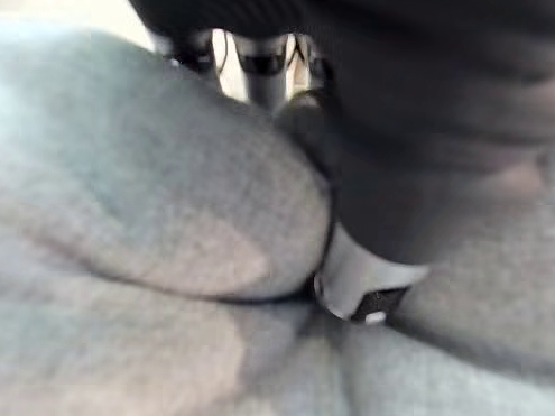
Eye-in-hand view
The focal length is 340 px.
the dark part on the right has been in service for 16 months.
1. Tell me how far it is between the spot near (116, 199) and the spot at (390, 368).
80mm
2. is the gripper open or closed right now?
can't really tell from this view
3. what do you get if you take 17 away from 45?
45 minus 17 is 28.
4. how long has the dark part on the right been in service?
16 months
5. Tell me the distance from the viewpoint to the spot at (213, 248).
79mm
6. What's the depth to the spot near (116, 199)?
79mm
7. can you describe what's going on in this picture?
it's a blurry close-up of soft grey fabric with deep folds in it. a dark part with a pale grey tip is pressed into the fabric, and more pale tips with black bands show near the top.
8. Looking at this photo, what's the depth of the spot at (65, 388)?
67mm
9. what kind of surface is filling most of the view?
it's a soft, greyish fabric surface with some folds and creases.
